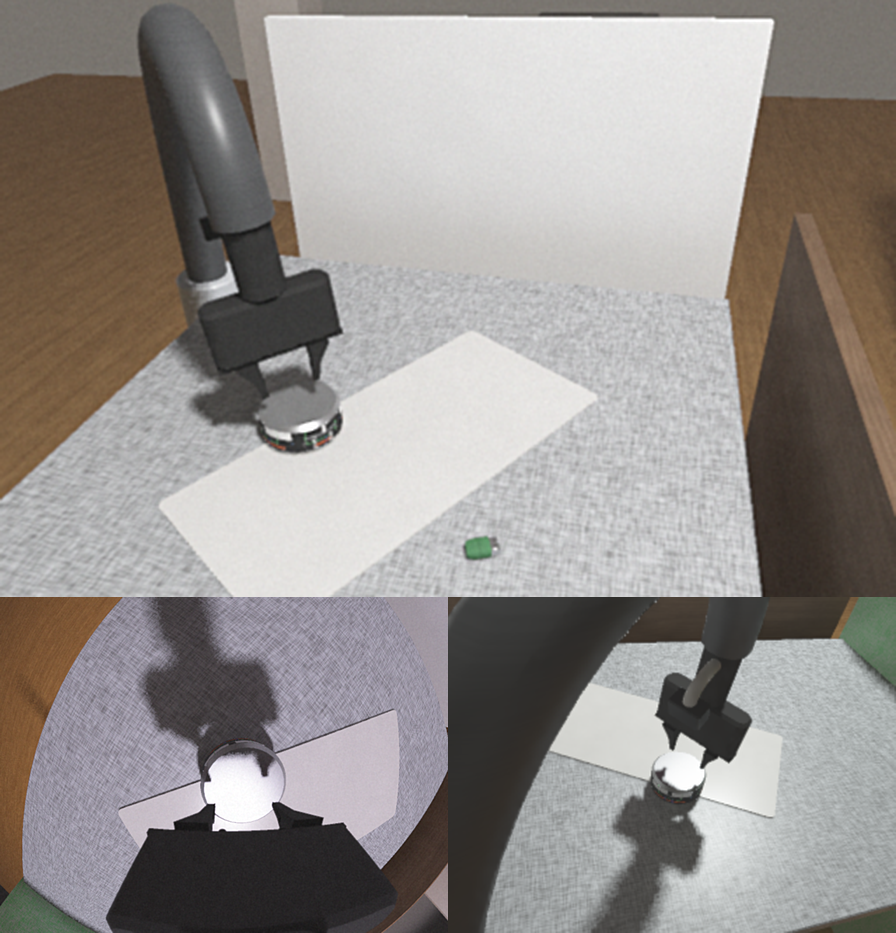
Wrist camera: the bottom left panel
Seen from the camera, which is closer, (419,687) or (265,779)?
(265,779)

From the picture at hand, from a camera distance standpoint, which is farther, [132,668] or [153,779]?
[153,779]

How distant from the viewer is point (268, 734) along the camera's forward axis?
0.208 metres

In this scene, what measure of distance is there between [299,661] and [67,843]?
42.3cm

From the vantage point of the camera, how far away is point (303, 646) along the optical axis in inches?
7.15

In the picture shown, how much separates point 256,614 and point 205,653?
7.4 centimetres

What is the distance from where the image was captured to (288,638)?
0.585ft

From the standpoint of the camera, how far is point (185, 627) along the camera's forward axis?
16.8 cm

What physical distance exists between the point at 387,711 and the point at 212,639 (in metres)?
0.264

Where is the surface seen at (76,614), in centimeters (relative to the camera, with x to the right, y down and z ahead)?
(-87.5, -89.6, 66.8)

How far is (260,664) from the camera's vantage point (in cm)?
18.6

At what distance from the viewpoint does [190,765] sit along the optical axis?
211 mm

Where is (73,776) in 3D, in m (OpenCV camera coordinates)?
(-0.196, 0.015, 0.202)

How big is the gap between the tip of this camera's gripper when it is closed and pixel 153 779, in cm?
11.2

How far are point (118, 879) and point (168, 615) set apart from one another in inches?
15.23

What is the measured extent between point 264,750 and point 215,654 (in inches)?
4.34

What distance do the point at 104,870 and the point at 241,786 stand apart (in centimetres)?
27.4

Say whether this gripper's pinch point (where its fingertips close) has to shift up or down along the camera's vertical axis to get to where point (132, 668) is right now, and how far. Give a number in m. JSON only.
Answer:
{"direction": "up", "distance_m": 0.137}

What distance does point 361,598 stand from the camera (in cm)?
15.9

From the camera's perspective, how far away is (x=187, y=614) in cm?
16.4

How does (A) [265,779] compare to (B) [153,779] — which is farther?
(B) [153,779]

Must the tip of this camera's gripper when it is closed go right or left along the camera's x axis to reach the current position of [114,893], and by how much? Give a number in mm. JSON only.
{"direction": "left", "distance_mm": 217}

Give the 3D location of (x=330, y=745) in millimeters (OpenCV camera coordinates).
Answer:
(131, -24, 214)

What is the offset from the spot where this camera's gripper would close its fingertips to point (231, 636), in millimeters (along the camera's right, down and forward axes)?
(-9, -168, 16)

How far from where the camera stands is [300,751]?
213 mm
